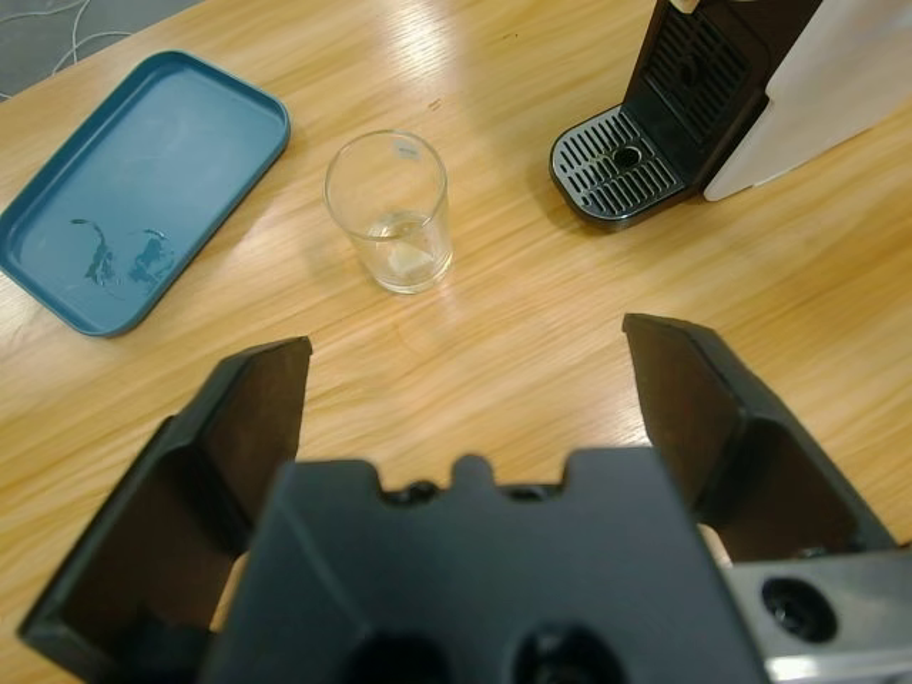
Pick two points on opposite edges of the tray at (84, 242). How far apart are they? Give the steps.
Real size: about 24.3 cm
Opposite edges: (41, 303), (231, 76)
Size in the image = sqrt((231 - 41)^2 + (303 - 76)^2) = 296 px
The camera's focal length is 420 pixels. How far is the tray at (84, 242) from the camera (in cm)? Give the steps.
Depth = focal length * real size / size in the image = 420 * 24.3 / 296 = 34.5 cm
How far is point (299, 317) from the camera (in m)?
0.318
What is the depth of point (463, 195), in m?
0.335
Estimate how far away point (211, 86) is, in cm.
36.9
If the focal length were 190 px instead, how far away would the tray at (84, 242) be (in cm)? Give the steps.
Depth = focal length * real size / size in the image = 190 * 24.3 / 296 = 15.6 cm
